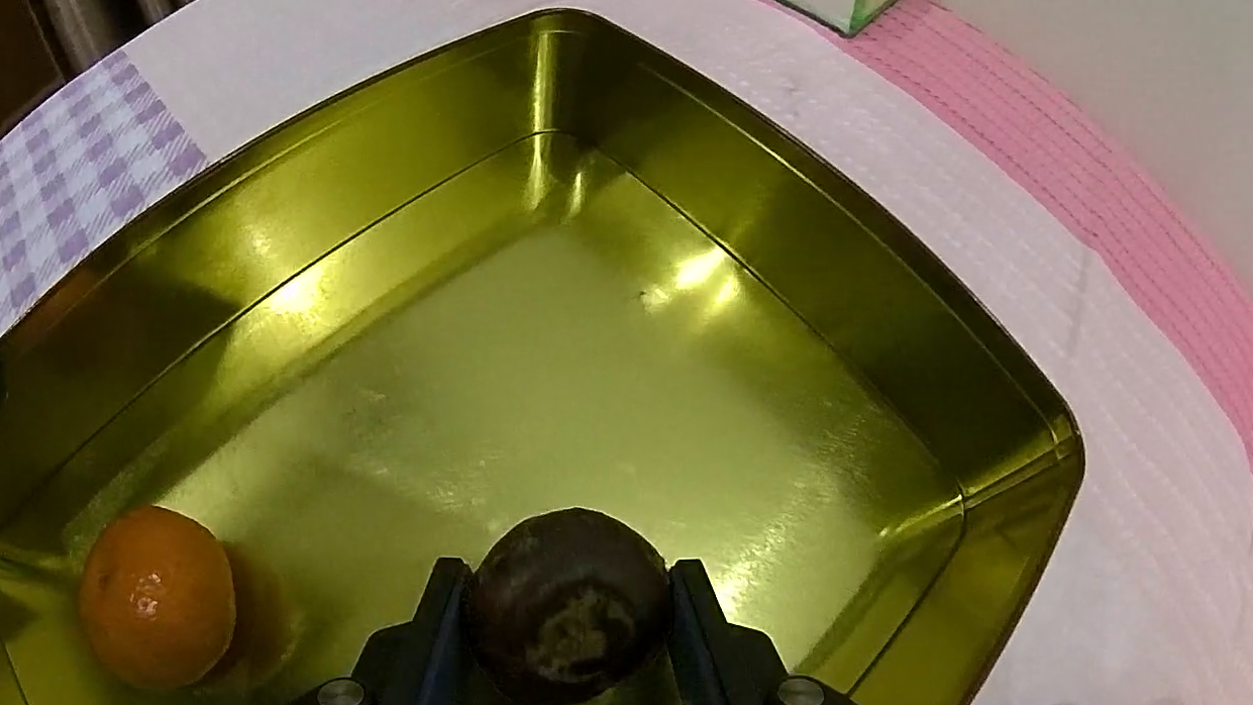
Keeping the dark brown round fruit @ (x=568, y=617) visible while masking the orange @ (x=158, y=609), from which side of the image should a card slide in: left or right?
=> left
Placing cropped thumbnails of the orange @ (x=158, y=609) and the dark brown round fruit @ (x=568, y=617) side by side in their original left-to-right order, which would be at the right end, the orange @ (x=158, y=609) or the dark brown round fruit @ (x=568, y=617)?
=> the dark brown round fruit
